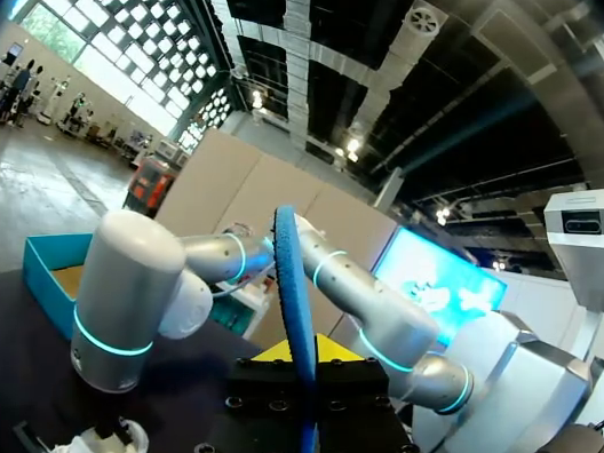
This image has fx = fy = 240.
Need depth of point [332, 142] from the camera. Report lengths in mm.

Its depth is about 7987 mm.

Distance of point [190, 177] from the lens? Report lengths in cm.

Somewhere near 261.7 cm.

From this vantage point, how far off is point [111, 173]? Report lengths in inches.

Its depth is about 189.4 in.

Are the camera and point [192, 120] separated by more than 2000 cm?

Nope.

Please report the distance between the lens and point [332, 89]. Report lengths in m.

It's roughly 5.571 m from the lens.

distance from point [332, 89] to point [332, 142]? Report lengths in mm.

Approximately 2521 mm.

